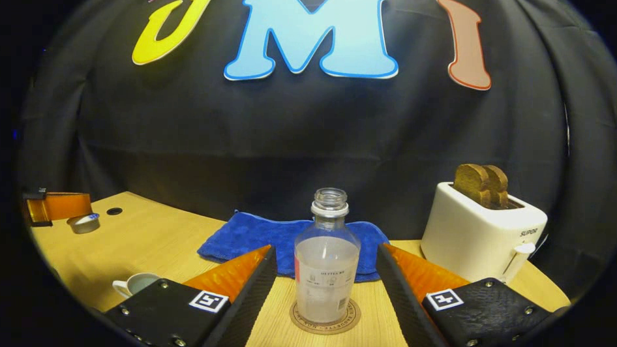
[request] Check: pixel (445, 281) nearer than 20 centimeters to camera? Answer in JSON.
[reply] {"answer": true}
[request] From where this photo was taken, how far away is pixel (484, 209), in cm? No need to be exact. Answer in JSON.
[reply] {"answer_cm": 18}
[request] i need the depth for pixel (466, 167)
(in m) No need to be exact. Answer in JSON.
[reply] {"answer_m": 0.24}
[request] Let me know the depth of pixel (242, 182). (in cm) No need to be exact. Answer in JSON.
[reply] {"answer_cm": 43}
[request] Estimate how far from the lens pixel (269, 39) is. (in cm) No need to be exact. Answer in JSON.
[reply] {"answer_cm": 34}
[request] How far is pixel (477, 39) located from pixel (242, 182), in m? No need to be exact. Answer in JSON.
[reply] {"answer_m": 0.69}
